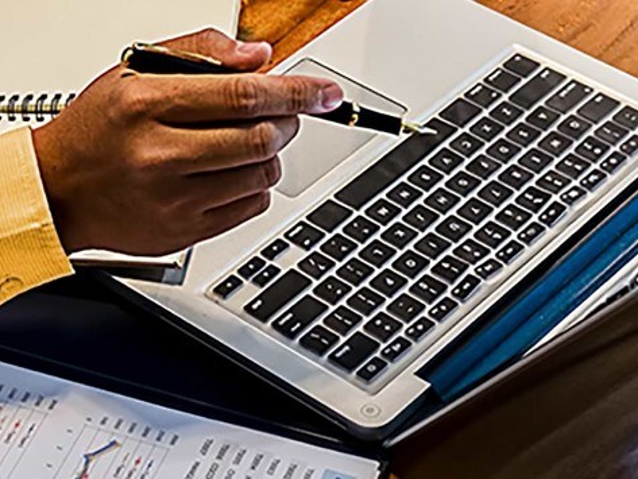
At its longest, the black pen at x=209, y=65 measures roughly 0.15 metres.
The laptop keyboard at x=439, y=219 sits 1.28 metres from the camera.
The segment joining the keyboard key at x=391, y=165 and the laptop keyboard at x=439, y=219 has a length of 0.05 metres.
